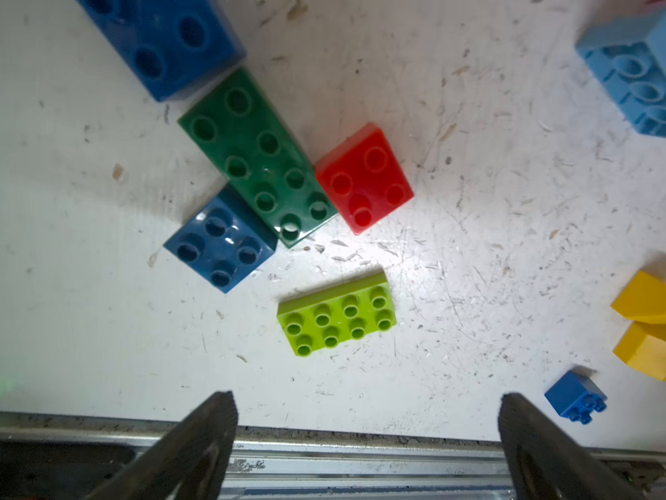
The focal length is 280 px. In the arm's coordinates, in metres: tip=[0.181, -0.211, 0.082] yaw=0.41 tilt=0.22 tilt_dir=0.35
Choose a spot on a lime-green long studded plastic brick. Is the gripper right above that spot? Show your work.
Lime-green long studded plastic brick: at (336, 318)
Where the gripper would land: (342, 293)
Offset right in the picture ≈ -0.004 m
Offset up in the picture ≈ -0.016 m
Picture right, in the arm's axes = (cos(yaw), sin(yaw)) = (cos(0.41), sin(0.41)) = (0.917, 0.399)
Picture up, in the arm's axes = (-sin(yaw), cos(yaw)) = (-0.399, 0.917)
Move = offset right × picture right + offset up × picture up = -0.004 × (0.917, 0.399) + (-0.016) × (-0.399, 0.917) = (0.003, -0.016) m
Goal = tip + move = (0.181, -0.211) + (0.003, -0.016) = (0.184, -0.227) m
Length of the move = √(0.003² + (-0.016)²) = 0.016 m
Lined up (within 0.02 m)? 0.016 < 0.02, so yes
